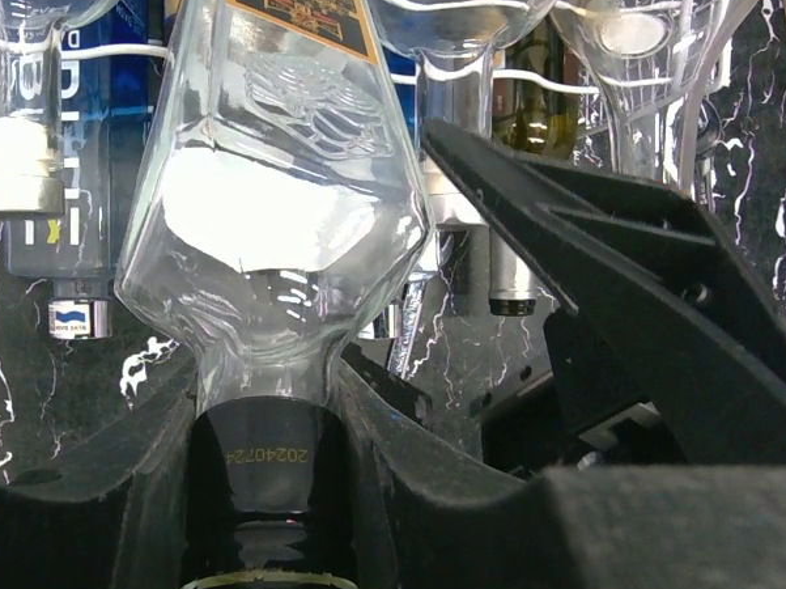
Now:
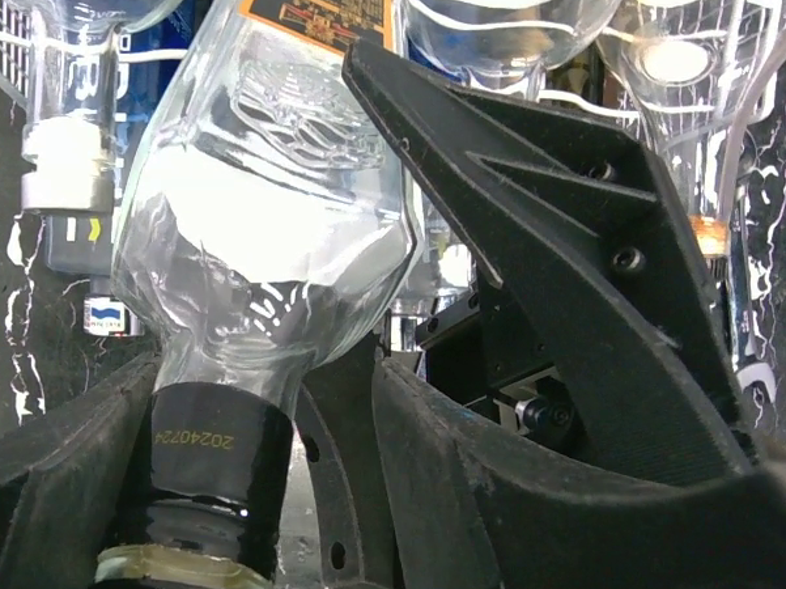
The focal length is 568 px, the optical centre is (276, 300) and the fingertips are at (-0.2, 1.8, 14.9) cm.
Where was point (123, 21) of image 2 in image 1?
[64, 16]
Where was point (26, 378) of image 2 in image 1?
out of view
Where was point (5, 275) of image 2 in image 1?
out of view
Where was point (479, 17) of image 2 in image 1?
out of view
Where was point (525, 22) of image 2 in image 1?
[476, 1]
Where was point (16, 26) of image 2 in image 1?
out of view
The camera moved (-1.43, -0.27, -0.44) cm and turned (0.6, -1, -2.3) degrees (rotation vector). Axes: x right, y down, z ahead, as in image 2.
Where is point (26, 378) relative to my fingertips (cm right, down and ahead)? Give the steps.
In image 1: out of view, so can't triangulate
Estimated depth ≈ 36.1 cm
Right of the camera = (x - centre x) × depth / focal length = (26 - 276) × 36.1 / 568 = -15.9 cm
Down from the camera = (y - centre y) × depth / focal length = (378 - 300) × 36.1 / 568 = 5.0 cm
Offset = (right, down, depth) - fingertips = (-15.9, 5.0, 36.1) - (-0.2, 1.8, 14.9) = (-15.7, 3.2, 21.2) cm
Is that point where the fingertips would close? no
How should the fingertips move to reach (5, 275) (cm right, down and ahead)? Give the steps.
In image 1: out of view, so can't triangulate
Estimated depth ≈ 35.5 cm
Right of the camera = (x - centre x) × depth / focal length = (5 - 276) × 35.5 / 568 = -16.9 cm
Down from the camera = (y - centre y) × depth / focal length = (275 - 300) × 35.5 / 568 = -1.6 cm
Offset = (right, down, depth) - fingertips = (-16.9, -1.6, 35.5) - (-0.2, 1.8, 14.9) = (-16.7, -3.4, 20.6) cm
Is that point where the fingertips would close? no
